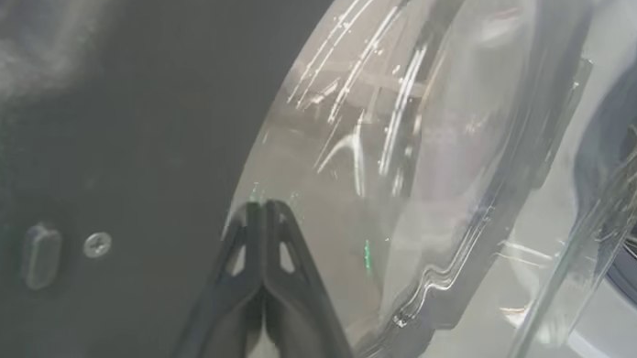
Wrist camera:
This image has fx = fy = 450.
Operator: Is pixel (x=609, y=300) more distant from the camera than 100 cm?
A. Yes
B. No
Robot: B. No
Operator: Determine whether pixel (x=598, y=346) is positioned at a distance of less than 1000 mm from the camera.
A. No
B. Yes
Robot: B. Yes
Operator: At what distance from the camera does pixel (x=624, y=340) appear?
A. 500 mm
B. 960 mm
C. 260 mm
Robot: A. 500 mm
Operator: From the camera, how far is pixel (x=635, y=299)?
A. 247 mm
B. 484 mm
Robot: B. 484 mm
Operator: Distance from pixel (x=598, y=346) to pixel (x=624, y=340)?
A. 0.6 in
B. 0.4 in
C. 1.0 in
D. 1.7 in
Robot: C. 1.0 in
